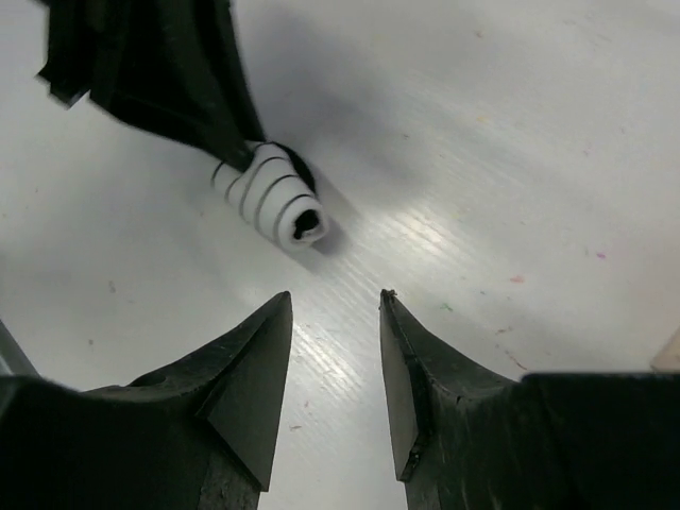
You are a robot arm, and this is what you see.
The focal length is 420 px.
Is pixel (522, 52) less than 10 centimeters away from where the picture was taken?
nope
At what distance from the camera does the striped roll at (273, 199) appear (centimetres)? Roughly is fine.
The camera sees the striped roll at (273, 199) at a depth of 22 centimeters.
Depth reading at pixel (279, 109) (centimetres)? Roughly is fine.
As far as I can tell, pixel (279, 109) is 28 centimeters from the camera.
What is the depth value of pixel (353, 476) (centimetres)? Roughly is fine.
The distance between the camera and pixel (353, 476) comes out to 22 centimeters.
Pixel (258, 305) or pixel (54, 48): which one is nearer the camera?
Between pixel (258, 305) and pixel (54, 48), the one that comes first in depth is pixel (54, 48).
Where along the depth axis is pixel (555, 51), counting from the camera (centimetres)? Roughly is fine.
The scene depth at pixel (555, 51) is 23 centimeters.
